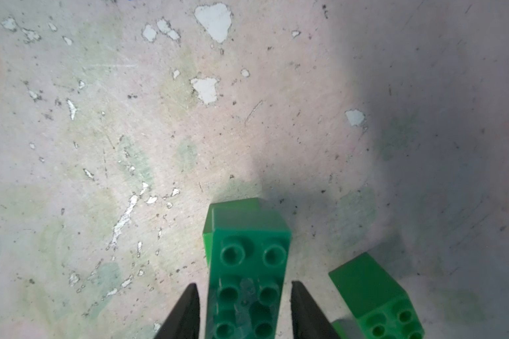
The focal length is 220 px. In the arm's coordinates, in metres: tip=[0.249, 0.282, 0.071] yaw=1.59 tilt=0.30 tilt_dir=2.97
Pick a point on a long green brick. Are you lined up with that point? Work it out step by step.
Long green brick: at (247, 245)
Going straight down, the gripper lands at: (240, 291)
Gap right in the picture: about 0.001 m
Gap up in the picture: about 0.026 m
Picture right, in the arm's axes = (cos(yaw), sin(yaw)) = (cos(1.59), sin(1.59)) = (-0.019, 1.000)
Picture up, in the arm's axes = (-sin(yaw), cos(yaw)) = (-1.000, -0.019)
Move = gap right * picture right + gap up * picture up = 0.001 * (-0.019, 1.000) + 0.026 * (-1.000, -0.019) = (-0.026, 0.001) m
Target = tip + move = (0.249, 0.282) + (-0.026, 0.001) = (0.223, 0.283) m
Length of the move = sqrt((-0.026)^2 + 0.001^2) = 0.026 m
Lined up (within 0.02 m)? 0.026 >= 0.02, so no
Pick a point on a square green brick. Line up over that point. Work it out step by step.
Square green brick: at (375, 300)
Going straight down, the gripper lands at: (240, 291)
Gap right in the picture: about 0.079 m
Gap up in the picture: about -0.029 m
Picture right, in the arm's axes = (cos(yaw), sin(yaw)) = (cos(1.59), sin(1.59)) = (-0.019, 1.000)
Picture up, in the arm's axes = (-sin(yaw), cos(yaw)) = (-1.000, -0.019)
Move = gap right * picture right + gap up * picture up = 0.079 * (-0.019, 1.000) + (-0.029) * (-1.000, -0.019) = (0.027, 0.080) m
Target = tip + move = (0.249, 0.282) + (0.027, 0.080) = (0.276, 0.362) m
Length of the move = sqrt(0.027^2 + 0.080^2) = 0.084 m
Lined up before the move (within 0.02 m)? 0.084 >= 0.02, so no
